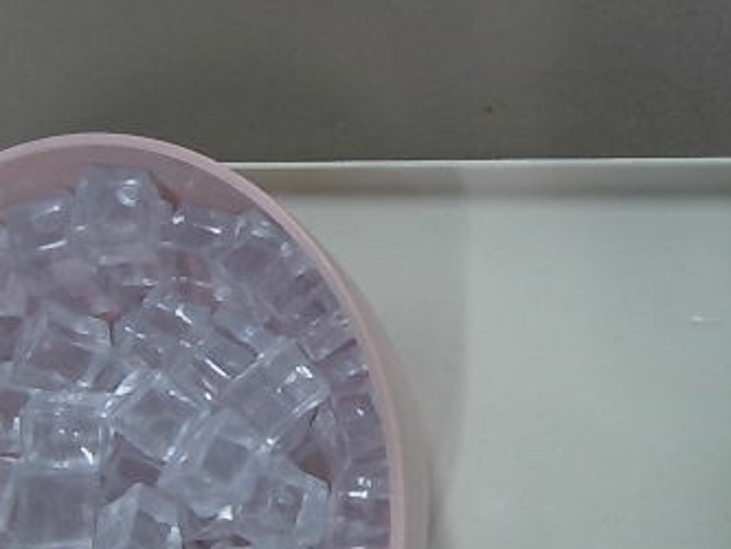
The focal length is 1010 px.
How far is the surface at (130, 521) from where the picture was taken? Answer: 32 cm or so.
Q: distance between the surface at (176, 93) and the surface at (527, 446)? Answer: My estimate is 19 cm.
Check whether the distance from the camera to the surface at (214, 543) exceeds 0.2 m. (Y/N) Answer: Y
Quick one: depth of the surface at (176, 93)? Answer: Looks like 40 cm.
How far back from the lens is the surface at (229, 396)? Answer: It's 31 cm away.
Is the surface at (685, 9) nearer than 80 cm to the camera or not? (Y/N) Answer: Y
